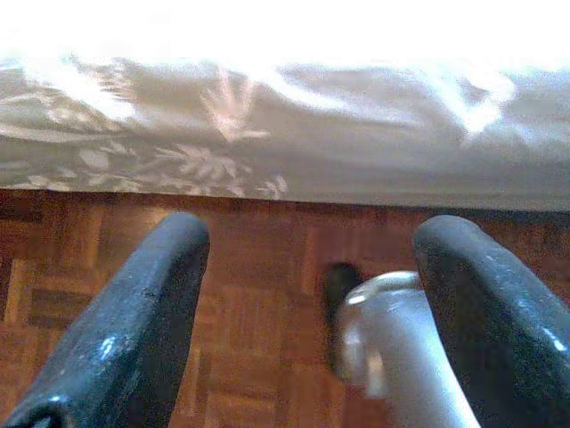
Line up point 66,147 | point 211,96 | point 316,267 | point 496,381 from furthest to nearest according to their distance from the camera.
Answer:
point 316,267 > point 66,147 > point 211,96 > point 496,381

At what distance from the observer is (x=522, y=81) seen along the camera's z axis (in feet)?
0.798

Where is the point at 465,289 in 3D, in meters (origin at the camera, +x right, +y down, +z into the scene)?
(0.039, 0.017, 0.077)

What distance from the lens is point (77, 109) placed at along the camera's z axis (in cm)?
33.4

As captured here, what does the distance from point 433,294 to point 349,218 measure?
1.963 ft

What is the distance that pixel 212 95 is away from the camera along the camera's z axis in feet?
0.969

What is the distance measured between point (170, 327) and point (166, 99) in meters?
0.277

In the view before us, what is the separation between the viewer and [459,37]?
9.44 inches

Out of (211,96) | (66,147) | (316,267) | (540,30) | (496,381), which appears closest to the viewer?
(496,381)

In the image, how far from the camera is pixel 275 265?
70.0 cm

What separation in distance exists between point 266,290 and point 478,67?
0.547 metres

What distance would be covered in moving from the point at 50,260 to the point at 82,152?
0.472m

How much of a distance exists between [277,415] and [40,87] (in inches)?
25.87

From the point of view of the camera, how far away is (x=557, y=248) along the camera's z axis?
2.162ft

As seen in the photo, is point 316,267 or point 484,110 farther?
point 316,267

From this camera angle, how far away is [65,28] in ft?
0.939

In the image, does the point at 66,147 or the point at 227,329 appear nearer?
the point at 66,147

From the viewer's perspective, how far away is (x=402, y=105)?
26.9 centimetres

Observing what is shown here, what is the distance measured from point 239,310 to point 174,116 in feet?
1.546

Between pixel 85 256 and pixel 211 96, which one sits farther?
pixel 85 256

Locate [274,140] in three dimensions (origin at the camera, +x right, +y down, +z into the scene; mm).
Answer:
(-9, -67, 337)

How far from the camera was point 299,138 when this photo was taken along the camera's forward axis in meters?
0.329

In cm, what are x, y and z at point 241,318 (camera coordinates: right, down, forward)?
(-8.3, 20.8, 70.3)
